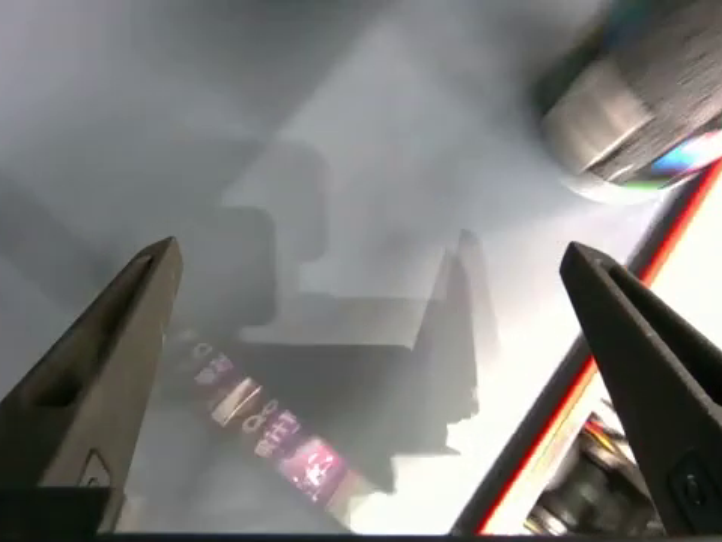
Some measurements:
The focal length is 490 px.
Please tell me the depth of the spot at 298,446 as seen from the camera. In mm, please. 176 mm
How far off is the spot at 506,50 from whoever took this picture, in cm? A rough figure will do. 22 cm
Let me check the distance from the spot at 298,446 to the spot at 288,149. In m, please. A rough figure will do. 0.12 m
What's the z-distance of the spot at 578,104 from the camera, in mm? 182 mm
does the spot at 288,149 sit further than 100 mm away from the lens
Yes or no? yes
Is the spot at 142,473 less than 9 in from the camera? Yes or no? yes
